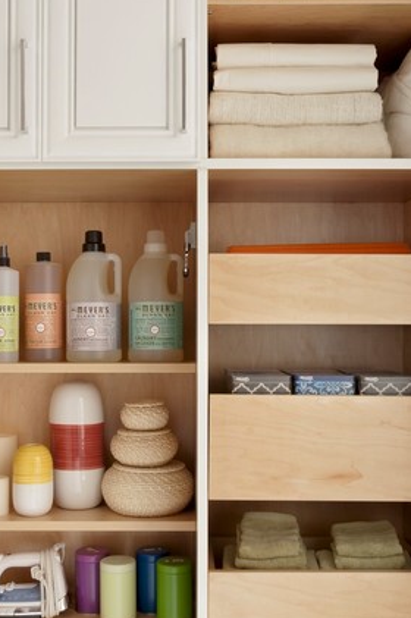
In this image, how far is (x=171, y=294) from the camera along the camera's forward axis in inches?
84.5

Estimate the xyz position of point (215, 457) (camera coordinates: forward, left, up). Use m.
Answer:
(1.82, -0.02, -0.29)

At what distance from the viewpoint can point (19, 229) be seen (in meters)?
2.27

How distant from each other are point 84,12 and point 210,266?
530mm

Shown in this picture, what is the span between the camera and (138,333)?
2049 mm

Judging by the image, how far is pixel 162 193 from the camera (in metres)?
2.13

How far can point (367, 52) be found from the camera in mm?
1878

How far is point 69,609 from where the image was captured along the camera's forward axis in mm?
2090

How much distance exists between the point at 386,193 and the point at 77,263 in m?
0.71

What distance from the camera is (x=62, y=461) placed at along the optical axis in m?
2.10

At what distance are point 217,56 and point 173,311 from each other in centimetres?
54

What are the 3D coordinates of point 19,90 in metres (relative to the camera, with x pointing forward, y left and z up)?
(1.78, 0.35, 0.41)

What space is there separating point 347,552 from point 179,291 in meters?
0.71

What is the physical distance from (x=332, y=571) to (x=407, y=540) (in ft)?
1.36

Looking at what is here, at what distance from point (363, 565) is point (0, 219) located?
116cm

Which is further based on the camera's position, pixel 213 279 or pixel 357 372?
pixel 357 372

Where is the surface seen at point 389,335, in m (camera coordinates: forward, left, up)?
(2.29, -0.44, -0.07)

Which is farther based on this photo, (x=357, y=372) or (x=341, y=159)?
(x=357, y=372)

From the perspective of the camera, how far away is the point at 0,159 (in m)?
1.79

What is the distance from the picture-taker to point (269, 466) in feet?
5.98
